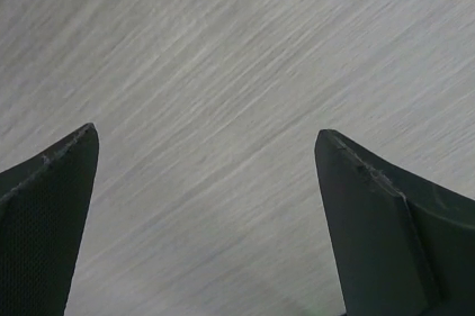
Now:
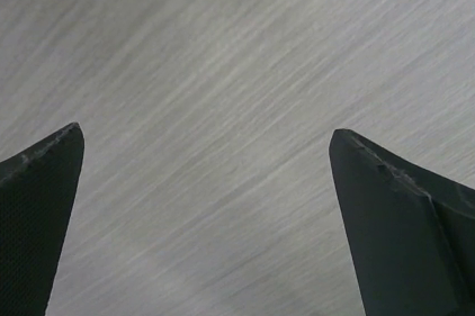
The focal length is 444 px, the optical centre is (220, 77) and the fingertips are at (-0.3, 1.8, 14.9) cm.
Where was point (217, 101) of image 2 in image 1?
[183, 84]
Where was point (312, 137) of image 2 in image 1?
[290, 120]
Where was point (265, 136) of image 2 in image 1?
[237, 121]
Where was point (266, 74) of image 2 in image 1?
[239, 52]
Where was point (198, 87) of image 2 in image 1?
[161, 68]
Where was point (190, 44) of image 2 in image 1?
[151, 19]
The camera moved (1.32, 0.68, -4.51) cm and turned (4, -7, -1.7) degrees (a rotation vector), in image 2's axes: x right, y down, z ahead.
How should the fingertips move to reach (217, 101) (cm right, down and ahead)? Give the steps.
Match in image 1: (183, 84)
Lens distortion: small
With the camera's turn undone = (183, 84) rotated by (-4, 7, 1.7) degrees = (237, 115)
Shift in x = 237 − 217 = 20 px
Pixels from centre = 237 − 220 = 17 px
Depth = (focal length × move right − pixels from centre × move ahead) / shift = (444 × 1.32 − 17 × (-4.51)) / 20 = (586.08 − (-76.67)) / 20 = 662.75 / 20 = 33.1 cm
Right of the camera = (x − centre x) × depth / focal length = (217 − 220) × 33.1 / 444 = -0.2 cm
Down from the camera = (y − centre y) × depth / focal length = (101 − 77) × 33.1 / 444 = 1.8 cm
From the fingertips = (right, down, depth) − fingertips = (-0.2, 1.8, 33.1) − (-0.3, 1.8, 14.9) = (0.1, 0.0, 18.2) cm
Is that point where the fingertips would close? no
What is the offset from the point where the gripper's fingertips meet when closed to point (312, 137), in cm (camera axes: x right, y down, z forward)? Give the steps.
Match in image 1: (290, 120)
Lens distortion: small
With the camera's turn undone = (290, 120) rotated by (-4, 7, 1.7) degrees = (346, 156)
Shift in x = 346 − 312 = 34 px
Pixels from centre = 346 − 220 = 126 px
Depth = (focal length × move right − pixels from centre × move ahead) / shift = (444 × 1.32 − 126 × (-4.51)) / 34 = (586.08 − (-568.26)) / 34 = 1154.34 / 34 = 34.0 cm
Right of the camera = (x − centre x) × depth / focal length = (312 − 220) × 34.0 / 444 = 7.0 cm
Down from the camera = (y − centre y) × depth / focal length = (137 − 77) × 34.0 / 444 = 4.6 cm
From the fingertips = (right, down, depth) − fingertips = (7.0, 4.6, 34.0) − (-0.3, 1.8, 14.9) = (7.3, 2.8, 19.1) cm
Is that point where the fingertips would close? no
